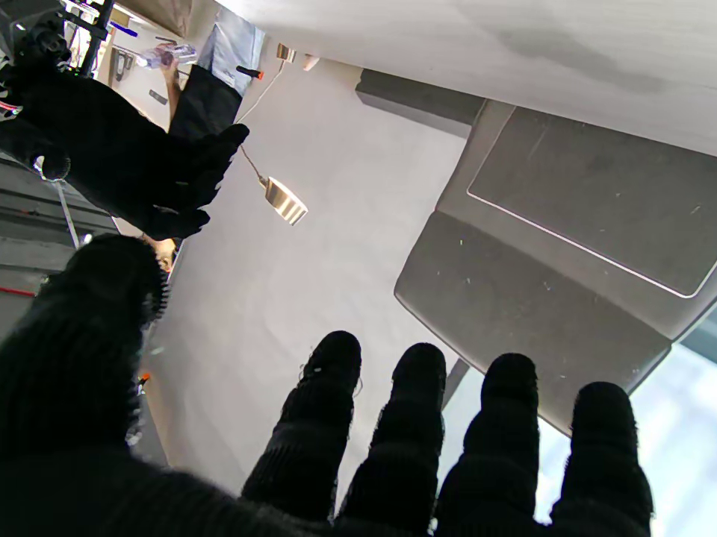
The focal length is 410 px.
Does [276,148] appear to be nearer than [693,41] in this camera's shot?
No

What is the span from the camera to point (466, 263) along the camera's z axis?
1.991ft

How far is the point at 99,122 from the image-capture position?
33.2 cm

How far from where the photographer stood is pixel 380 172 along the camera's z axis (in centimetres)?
77.8

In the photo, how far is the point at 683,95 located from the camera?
0.328 metres

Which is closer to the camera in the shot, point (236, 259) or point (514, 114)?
point (514, 114)

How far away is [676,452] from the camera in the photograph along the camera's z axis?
1.388 ft

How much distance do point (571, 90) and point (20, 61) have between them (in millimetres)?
478

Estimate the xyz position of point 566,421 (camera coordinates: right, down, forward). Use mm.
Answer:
(252, 185, 490)

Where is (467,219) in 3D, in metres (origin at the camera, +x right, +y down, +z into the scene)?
(0.165, -0.074, 0.620)

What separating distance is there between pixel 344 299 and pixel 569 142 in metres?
0.458

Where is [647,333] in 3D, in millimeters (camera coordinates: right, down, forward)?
(326, 74, 456)

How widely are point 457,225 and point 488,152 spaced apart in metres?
0.118

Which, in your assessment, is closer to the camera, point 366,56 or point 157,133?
point 157,133

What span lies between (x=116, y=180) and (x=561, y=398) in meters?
0.532

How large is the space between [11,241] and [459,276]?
3637 mm

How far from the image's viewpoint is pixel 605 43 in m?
0.313

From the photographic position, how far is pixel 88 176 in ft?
1.070

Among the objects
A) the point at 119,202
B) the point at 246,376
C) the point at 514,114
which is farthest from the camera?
the point at 246,376

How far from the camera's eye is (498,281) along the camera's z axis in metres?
0.571

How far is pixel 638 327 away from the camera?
18.17 inches

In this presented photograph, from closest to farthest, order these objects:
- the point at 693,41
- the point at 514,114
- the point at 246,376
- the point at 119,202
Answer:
the point at 693,41, the point at 119,202, the point at 514,114, the point at 246,376

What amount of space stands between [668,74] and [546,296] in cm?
28.6
